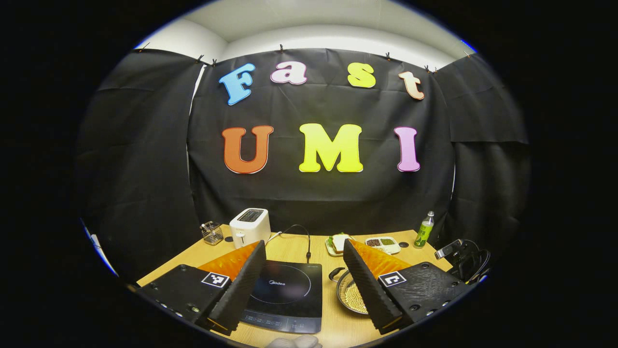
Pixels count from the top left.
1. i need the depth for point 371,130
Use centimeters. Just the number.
76.7
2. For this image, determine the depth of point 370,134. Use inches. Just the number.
30.2
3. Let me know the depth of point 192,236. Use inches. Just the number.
27.1
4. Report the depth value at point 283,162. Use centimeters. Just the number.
78.5
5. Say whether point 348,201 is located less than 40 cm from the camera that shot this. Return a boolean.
false
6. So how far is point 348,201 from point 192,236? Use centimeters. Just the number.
97.2
